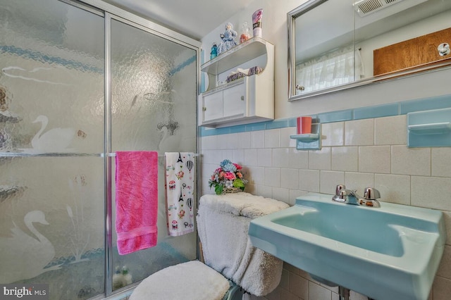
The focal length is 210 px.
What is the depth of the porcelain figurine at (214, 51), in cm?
150.4
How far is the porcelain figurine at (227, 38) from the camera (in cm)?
140.2
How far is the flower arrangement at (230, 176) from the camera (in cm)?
131.6
